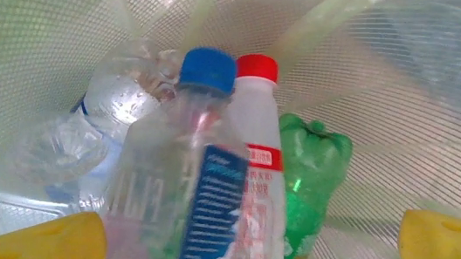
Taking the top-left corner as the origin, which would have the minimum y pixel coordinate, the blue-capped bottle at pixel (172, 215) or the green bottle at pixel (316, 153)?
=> the green bottle
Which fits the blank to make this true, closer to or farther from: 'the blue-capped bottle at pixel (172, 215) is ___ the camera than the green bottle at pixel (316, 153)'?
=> closer to
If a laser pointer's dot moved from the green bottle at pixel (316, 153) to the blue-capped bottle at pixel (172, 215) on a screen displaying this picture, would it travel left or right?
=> left
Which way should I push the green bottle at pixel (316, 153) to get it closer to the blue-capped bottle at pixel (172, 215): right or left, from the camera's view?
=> left
